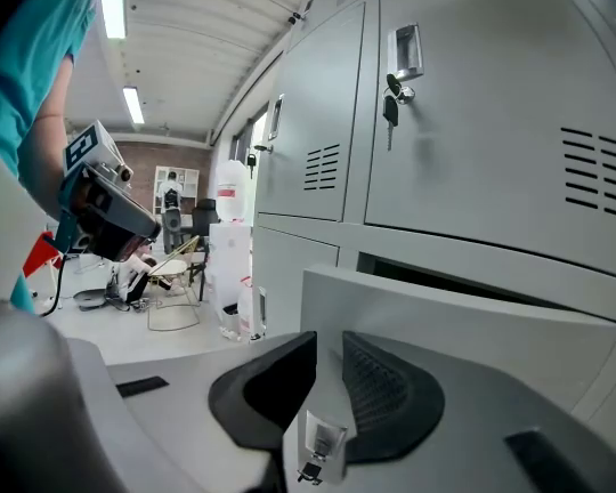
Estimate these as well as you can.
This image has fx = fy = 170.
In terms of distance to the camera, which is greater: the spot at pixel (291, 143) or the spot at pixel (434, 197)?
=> Of the spot at pixel (291, 143) and the spot at pixel (434, 197), the more remote from the camera is the spot at pixel (291, 143).
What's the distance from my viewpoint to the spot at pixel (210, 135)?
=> The spot at pixel (210, 135) appears at a camera distance of 3628 mm.
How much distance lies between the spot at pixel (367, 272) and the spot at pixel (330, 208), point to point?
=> From the spot at pixel (367, 272) to the spot at pixel (330, 208) it is 94 mm.
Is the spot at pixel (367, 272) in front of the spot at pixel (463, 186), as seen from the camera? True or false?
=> False
